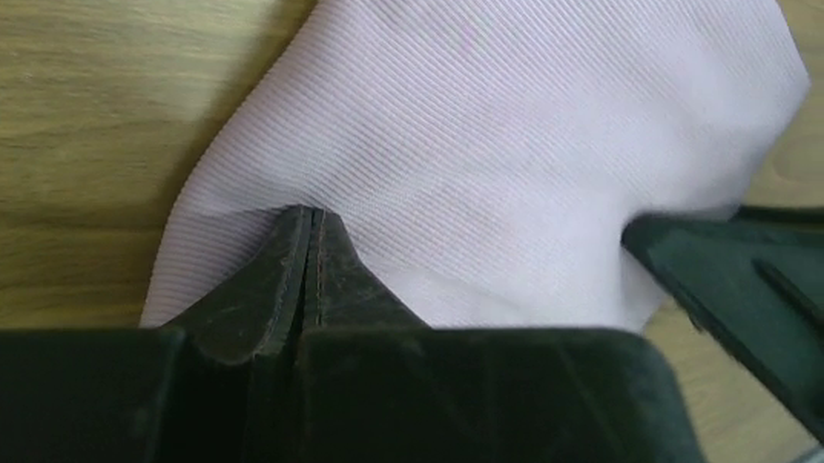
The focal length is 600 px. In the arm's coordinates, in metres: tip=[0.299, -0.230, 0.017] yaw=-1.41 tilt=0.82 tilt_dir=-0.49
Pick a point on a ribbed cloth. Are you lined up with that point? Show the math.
Ribbed cloth: at (550, 57)
Going straight down, the gripper lands at: (299, 214)
Error right in the image ≈ 0.069 m
Error up in the image ≈ 0.037 m
Image right, in the arm's axes = (cos(yaw), sin(yaw)) = (cos(-1.41), sin(-1.41)) = (0.160, -0.987)
Image up, in the arm's axes = (-sin(yaw), cos(yaw)) = (0.987, 0.160)
Move = error right × image right + error up × image up = 0.069 × (0.160, -0.987) + 0.037 × (0.987, 0.160) = (0.048, -0.062) m
New position = tip + move = (0.299, -0.230) + (0.048, -0.062) = (0.347, -0.292) m
Length of the move = √(0.048² + (-0.062)²) = 0.078 m
Lined up (within 0.02 m)? 0.078 ≥ 0.02, so no
